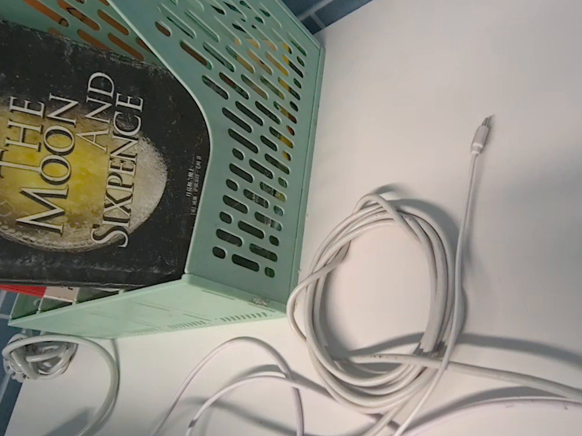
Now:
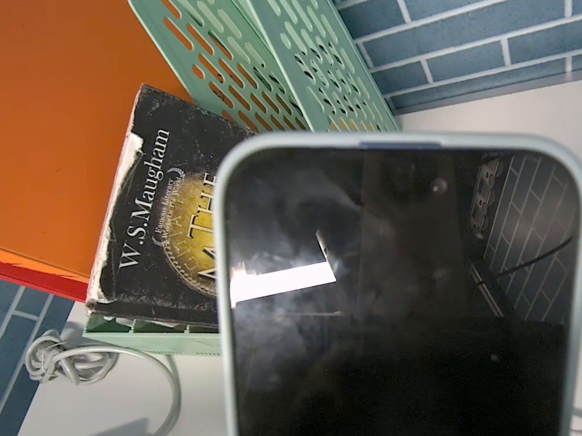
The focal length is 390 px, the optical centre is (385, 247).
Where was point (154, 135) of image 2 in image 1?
out of view
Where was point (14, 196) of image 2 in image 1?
out of view
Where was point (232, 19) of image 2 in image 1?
out of view
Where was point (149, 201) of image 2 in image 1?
out of view
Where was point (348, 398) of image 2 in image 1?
moved
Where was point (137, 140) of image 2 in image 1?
out of view
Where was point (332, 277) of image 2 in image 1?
moved
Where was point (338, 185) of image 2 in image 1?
moved
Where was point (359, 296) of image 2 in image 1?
moved
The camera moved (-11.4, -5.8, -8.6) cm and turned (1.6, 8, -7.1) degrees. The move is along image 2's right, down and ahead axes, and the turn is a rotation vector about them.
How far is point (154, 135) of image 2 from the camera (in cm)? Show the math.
Match in image 1: out of view, so can't triangulate
Depth by eye ≈ 27.2 cm
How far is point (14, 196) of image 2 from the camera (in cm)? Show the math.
Match in image 1: out of view, so can't triangulate
Depth by eye ≈ 24.5 cm
